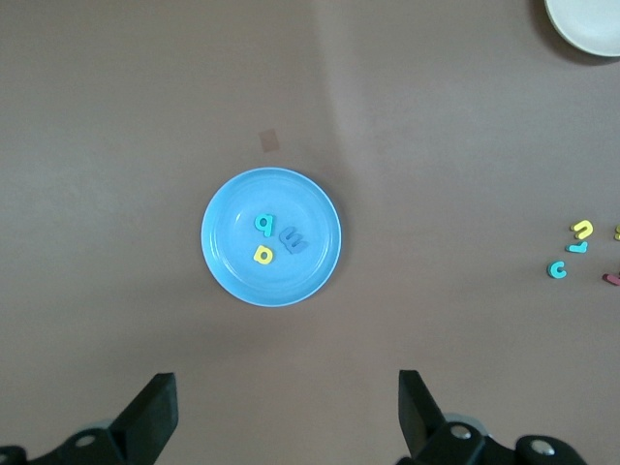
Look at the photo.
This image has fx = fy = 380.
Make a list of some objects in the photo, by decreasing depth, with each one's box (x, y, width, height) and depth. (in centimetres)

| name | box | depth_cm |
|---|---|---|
| yellow letter | [254, 245, 19, 19] | 54.9 |
| blue plate | [202, 168, 139, 139] | 54.8 |
| yellow letter | [571, 220, 23, 19] | 54.1 |

